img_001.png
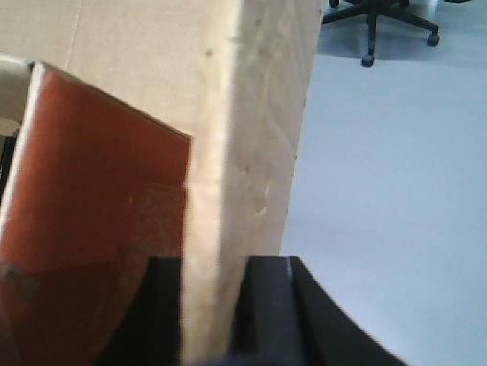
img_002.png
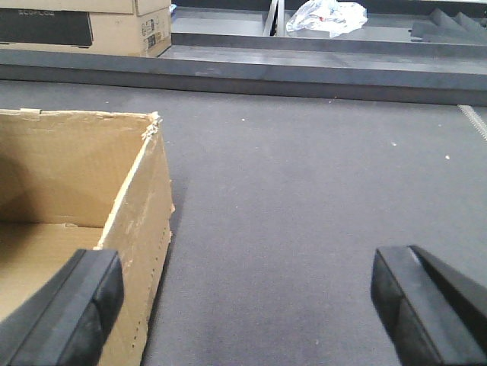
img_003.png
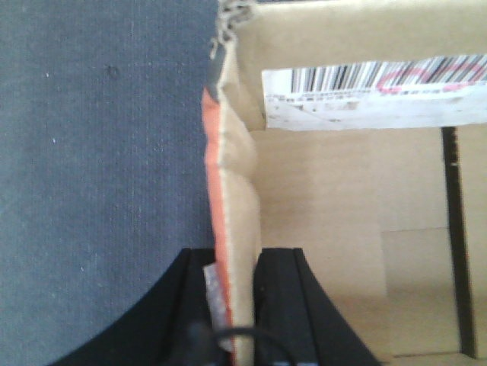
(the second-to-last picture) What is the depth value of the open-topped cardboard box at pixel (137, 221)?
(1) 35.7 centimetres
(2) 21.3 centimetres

1

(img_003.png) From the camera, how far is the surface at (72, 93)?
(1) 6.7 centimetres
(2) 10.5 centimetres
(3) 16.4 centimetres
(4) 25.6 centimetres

4

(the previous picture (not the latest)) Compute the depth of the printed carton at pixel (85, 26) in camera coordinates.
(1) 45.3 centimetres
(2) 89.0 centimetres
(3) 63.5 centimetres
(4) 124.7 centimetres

2

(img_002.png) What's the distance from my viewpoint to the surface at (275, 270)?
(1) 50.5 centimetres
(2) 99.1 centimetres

1

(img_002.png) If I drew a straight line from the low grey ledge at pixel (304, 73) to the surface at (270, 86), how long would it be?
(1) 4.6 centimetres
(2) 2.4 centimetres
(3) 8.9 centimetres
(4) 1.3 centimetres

3

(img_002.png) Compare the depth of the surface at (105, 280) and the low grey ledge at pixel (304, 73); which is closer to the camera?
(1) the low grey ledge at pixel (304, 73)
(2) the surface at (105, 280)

2

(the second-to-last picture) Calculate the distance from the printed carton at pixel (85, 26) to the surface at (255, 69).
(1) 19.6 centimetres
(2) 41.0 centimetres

2

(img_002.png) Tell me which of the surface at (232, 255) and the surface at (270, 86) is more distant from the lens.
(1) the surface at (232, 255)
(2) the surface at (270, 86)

2

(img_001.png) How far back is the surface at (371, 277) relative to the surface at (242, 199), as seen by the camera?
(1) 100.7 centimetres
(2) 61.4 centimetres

1

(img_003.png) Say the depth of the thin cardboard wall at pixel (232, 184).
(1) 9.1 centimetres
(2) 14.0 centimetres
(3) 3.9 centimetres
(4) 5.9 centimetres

1

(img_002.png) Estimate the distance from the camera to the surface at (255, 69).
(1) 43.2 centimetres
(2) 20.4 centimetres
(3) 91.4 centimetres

3

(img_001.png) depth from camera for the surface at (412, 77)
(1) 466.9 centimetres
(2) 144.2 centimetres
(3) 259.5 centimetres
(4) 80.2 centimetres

2

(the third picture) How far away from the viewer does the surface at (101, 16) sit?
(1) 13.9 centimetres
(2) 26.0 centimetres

2

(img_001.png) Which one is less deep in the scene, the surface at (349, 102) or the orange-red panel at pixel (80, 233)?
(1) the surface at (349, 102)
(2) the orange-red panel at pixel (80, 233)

2

